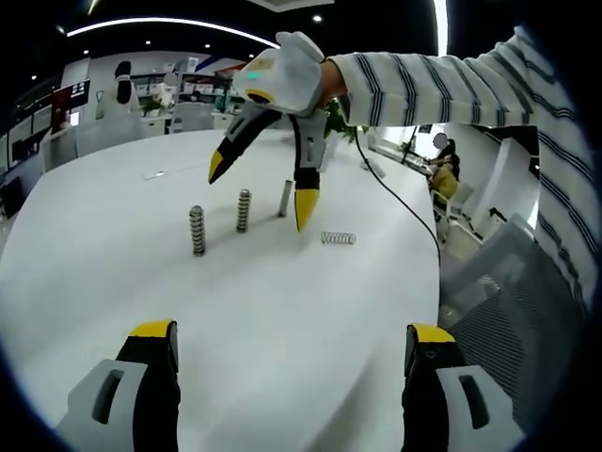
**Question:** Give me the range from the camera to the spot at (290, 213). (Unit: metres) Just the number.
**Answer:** 0.331

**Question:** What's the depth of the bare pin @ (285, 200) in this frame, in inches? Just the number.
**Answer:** 11.9

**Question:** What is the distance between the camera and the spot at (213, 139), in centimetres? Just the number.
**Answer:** 74.0

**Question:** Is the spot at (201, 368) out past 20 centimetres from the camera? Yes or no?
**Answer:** No

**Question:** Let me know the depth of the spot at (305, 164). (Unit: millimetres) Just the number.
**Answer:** 194

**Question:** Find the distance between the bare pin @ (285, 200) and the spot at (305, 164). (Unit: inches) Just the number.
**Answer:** 4.4

